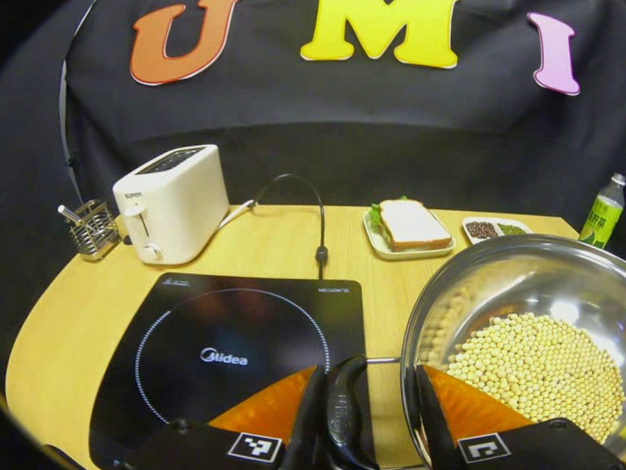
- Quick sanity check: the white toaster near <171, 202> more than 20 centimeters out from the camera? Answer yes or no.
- Yes
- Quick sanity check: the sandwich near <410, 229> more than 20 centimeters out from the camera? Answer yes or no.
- Yes
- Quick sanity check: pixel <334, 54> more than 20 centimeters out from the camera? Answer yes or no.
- Yes
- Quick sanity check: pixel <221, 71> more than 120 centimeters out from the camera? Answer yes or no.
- No
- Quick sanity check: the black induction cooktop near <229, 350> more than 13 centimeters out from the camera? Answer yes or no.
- Yes
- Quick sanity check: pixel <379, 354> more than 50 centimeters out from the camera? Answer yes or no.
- No
